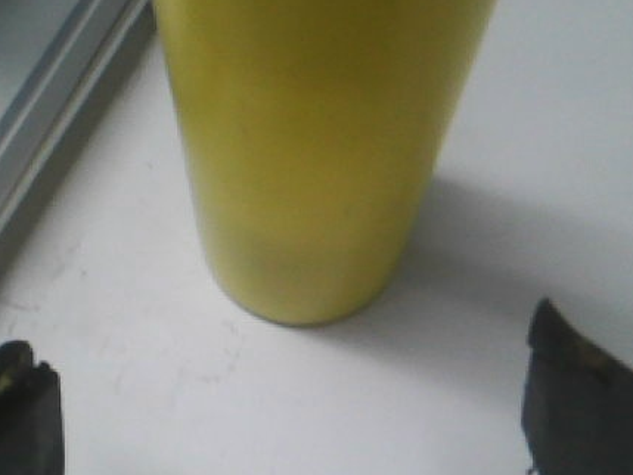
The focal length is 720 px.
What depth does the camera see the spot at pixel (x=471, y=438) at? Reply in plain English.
The depth of the spot at pixel (x=471, y=438) is 8.0 inches.
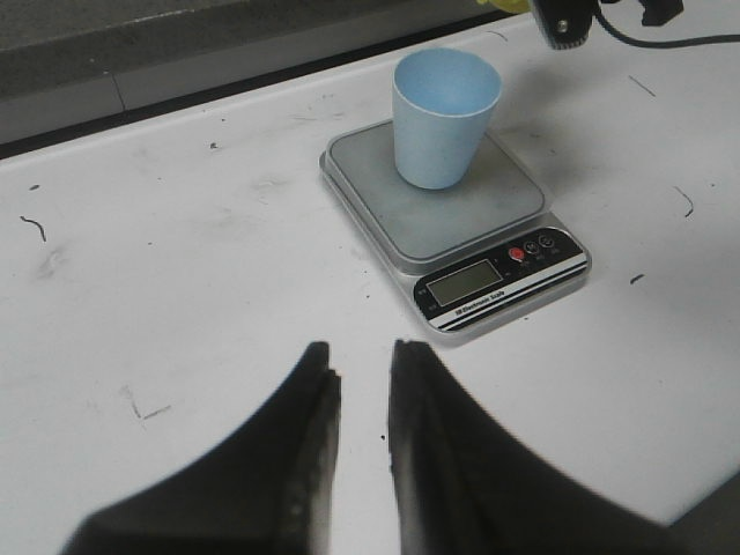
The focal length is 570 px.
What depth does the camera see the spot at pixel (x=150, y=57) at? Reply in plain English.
The depth of the spot at pixel (x=150, y=57) is 19.0 inches.
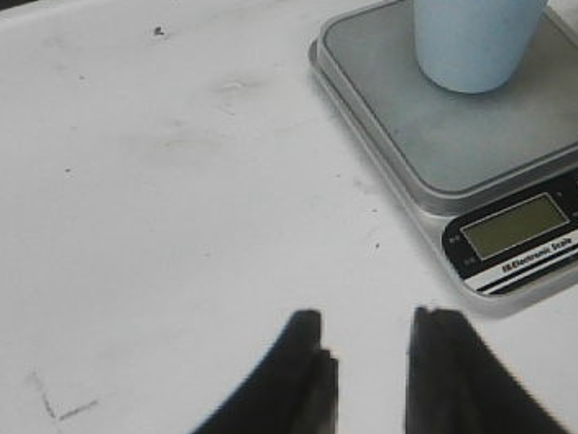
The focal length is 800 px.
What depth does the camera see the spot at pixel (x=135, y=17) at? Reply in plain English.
The depth of the spot at pixel (x=135, y=17) is 20.8 inches.
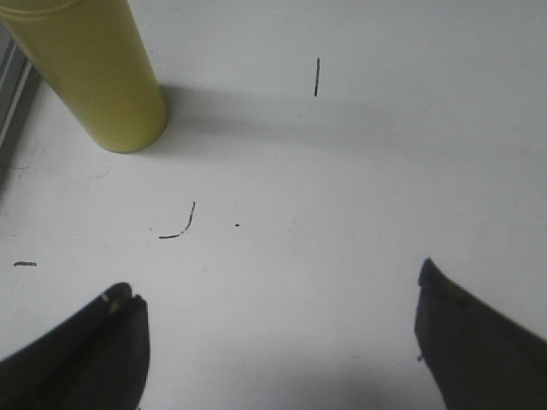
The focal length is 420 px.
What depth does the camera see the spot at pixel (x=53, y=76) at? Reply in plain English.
The depth of the spot at pixel (x=53, y=76) is 9.4 inches.
